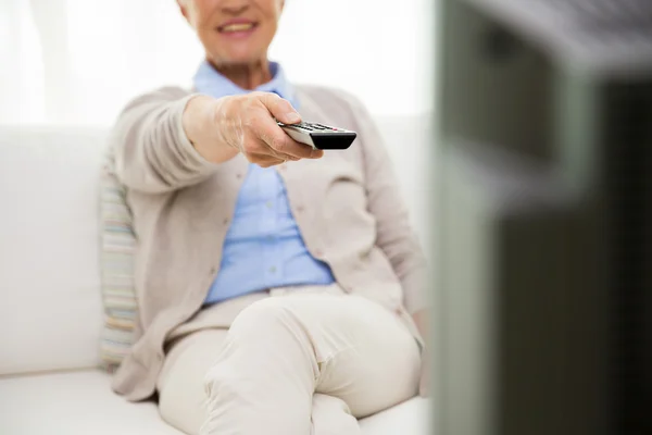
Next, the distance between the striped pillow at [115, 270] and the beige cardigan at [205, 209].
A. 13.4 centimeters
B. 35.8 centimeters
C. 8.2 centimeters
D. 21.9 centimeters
D.
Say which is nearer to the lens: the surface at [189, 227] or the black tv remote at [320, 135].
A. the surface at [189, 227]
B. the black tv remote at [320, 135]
B.
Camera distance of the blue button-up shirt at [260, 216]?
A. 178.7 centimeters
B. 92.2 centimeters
A.
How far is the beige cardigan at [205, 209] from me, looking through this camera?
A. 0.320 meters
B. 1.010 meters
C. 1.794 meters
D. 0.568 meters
C.
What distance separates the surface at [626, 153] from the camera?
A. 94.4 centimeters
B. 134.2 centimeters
A.
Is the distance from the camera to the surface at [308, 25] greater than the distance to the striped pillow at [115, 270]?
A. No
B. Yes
B.
